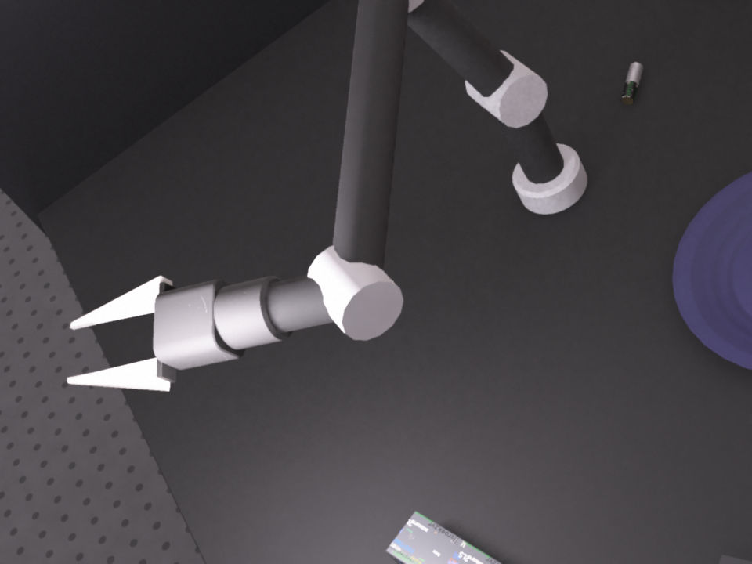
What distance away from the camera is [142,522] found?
2485 mm

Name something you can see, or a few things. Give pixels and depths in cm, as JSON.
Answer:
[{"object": "battery", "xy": [631, 83], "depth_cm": 138.1}]

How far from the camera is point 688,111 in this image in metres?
1.342

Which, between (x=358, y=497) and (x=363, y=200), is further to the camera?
(x=358, y=497)

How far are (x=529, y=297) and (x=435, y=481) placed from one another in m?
0.215

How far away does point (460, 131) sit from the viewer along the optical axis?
4.815 ft

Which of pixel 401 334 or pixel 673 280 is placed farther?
pixel 401 334

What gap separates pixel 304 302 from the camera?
3.363 feet

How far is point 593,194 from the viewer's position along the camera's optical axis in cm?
132.8

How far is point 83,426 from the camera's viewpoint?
2711 mm

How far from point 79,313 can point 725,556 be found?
84.59 inches

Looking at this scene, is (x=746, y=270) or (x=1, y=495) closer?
(x=746, y=270)

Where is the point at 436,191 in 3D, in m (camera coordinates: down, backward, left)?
(-0.101, -1.426, -0.068)

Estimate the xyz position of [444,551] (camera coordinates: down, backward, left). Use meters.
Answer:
(0.232, -1.105, -0.059)

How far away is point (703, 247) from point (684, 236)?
21mm

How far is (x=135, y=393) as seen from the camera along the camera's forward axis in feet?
4.704

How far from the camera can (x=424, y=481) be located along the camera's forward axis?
1.204 m

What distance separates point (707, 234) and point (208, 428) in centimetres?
55.0
